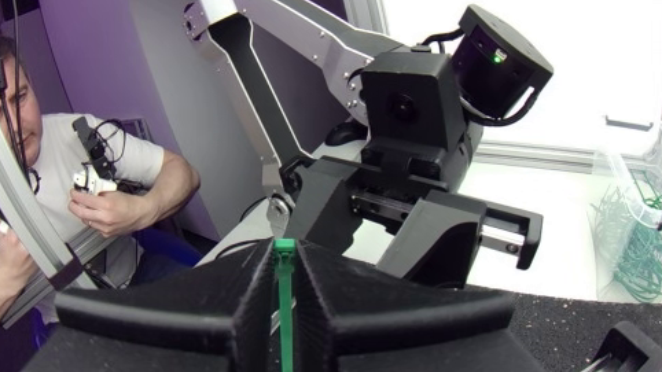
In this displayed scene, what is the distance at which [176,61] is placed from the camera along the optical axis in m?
1.129

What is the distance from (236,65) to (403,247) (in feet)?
1.034

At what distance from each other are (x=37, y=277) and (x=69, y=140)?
0.336m

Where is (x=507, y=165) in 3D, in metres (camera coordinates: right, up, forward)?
(0.396, 0.038, 0.617)

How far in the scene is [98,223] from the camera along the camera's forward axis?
0.437 metres

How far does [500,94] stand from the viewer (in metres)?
0.169

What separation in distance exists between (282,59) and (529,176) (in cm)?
136.7

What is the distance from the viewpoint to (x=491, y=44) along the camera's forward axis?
6.11 inches

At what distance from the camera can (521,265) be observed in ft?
0.417

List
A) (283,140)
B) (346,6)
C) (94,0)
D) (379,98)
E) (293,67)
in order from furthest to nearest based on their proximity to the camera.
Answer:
1. (293,67)
2. (94,0)
3. (346,6)
4. (283,140)
5. (379,98)

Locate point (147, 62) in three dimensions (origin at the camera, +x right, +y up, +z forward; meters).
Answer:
(-0.728, 0.496, 1.028)

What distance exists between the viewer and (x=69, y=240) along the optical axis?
51.2 cm

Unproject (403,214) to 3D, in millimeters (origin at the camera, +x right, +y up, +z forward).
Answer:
(39, -16, 164)

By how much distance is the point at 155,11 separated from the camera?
983mm

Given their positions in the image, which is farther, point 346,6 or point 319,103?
point 319,103

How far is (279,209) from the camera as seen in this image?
0.422 m

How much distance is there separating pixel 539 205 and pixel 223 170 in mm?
1362

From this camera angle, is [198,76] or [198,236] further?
[198,236]

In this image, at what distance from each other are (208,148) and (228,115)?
7.48 inches

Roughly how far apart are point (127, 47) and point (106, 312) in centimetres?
142.8

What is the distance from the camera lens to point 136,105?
122.1 cm

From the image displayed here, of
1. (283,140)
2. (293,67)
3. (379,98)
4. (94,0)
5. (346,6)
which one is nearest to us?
(379,98)
